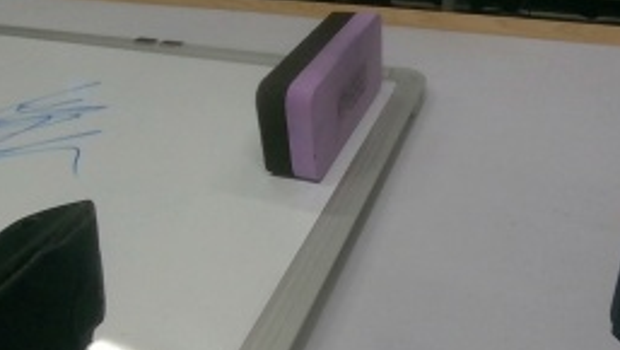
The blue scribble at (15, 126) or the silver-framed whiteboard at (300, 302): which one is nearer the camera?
the silver-framed whiteboard
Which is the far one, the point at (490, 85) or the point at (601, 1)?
the point at (601, 1)
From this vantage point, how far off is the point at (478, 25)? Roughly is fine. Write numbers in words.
four hundred eighty-four millimetres
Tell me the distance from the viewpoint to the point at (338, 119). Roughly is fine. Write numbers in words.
two hundred sixty-eight millimetres
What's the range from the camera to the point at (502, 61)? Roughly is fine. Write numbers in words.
three hundred seventy-six millimetres
